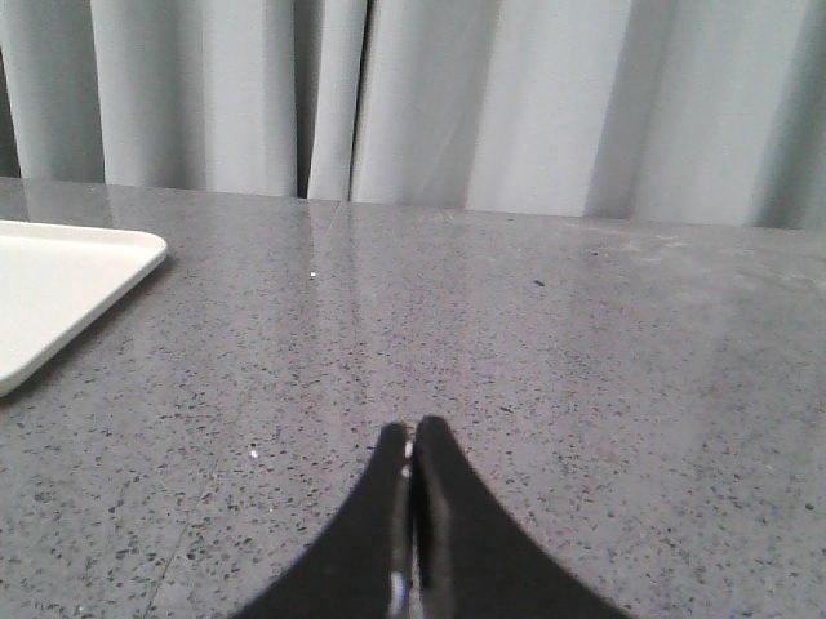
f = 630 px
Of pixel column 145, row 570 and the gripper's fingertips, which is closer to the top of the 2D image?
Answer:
the gripper's fingertips
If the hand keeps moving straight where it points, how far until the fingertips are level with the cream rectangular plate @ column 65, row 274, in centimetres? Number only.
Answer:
28.8
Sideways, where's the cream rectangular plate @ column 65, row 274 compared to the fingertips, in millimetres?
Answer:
225 to the left
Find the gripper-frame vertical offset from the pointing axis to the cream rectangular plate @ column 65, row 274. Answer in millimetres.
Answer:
60 down
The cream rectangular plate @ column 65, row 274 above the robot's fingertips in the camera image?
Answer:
yes
